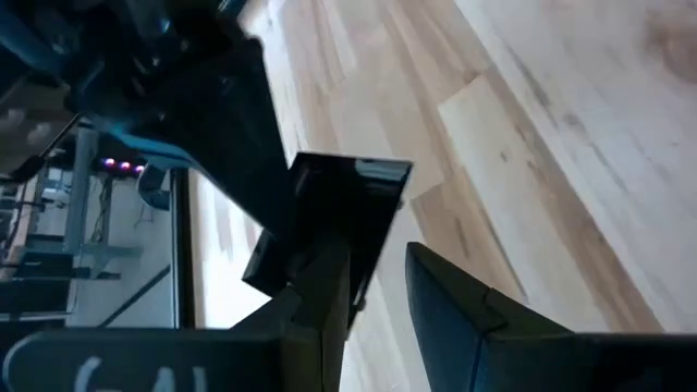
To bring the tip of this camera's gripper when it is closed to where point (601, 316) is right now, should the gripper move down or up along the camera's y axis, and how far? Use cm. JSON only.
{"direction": "down", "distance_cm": 3.3}

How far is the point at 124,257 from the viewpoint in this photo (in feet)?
11.238

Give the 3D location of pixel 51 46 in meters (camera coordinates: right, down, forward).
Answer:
(-0.077, -0.040, 0.090)

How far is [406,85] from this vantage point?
0.851ft

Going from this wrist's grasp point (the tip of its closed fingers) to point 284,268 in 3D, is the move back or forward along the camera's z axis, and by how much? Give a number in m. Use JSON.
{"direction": "forward", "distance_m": 0.037}

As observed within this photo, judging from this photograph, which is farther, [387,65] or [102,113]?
[387,65]

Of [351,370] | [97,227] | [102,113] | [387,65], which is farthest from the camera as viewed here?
[97,227]

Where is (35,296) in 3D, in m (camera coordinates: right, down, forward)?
(-2.848, 0.875, 3.149)

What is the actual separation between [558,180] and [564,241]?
31 mm

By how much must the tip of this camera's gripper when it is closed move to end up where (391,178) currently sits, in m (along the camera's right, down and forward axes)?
(0.005, -0.027, 0.019)

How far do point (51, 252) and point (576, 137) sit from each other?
3824 millimetres

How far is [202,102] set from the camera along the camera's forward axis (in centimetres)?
12.2

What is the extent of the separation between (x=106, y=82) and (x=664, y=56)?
0.730ft

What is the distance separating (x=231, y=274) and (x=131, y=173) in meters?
3.671

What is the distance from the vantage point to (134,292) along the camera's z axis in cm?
310.4

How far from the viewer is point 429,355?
8.4 centimetres

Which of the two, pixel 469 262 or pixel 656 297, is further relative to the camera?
pixel 469 262

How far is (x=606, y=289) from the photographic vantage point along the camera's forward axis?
15.7 centimetres

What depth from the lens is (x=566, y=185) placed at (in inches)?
6.92

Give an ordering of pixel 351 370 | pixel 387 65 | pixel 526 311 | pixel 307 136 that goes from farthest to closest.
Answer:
pixel 307 136, pixel 387 65, pixel 351 370, pixel 526 311

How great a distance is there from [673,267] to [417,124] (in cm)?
15.7

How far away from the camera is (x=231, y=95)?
12.8 cm

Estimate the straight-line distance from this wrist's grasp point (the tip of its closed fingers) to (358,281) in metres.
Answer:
0.016

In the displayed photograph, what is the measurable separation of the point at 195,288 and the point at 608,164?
1.420 feet

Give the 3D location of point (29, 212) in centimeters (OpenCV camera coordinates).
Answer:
(-267.1, 10.9, 290.3)

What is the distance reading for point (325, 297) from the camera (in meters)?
0.068

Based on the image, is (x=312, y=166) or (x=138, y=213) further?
(x=138, y=213)
